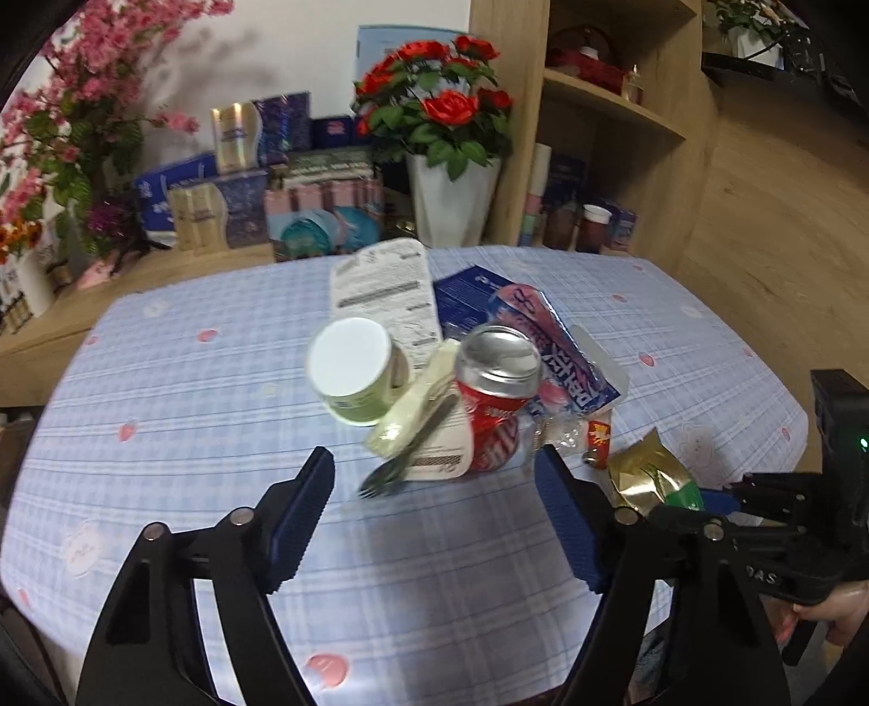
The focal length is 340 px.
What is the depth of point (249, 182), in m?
0.54
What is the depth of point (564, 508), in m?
0.09
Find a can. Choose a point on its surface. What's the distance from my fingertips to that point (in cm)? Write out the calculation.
Where the fingertips would meet: at (431, 448), depth ≈ 13.1 cm
Can: at (499, 366), depth ≈ 19.2 cm
Ahead = object depth − fingertip depth = 19.2 − 13.1 = 6.1 cm
Right of the fingertips ≈ 3.9 cm
Down from the fingertips ≈ -3.2 cm
Distance = √(ahead² + right² + down²) = √(6.1² + 3.9² + (-3.2)²) = 7.9 cm
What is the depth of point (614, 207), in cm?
70.6
